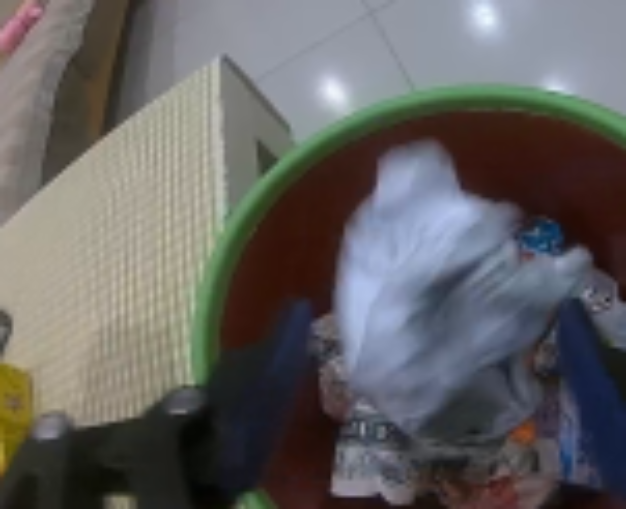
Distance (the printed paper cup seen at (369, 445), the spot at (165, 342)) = 14.6 cm
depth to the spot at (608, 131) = 18.0 cm
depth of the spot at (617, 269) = 24.7 cm
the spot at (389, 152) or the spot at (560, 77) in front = the spot at (389, 152)
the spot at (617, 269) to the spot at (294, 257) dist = 19.1 cm
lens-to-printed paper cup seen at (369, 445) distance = 22.8 cm
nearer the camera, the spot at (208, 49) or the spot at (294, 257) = the spot at (294, 257)
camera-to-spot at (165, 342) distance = 30.2 cm
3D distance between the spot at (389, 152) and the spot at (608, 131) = 11.6 cm
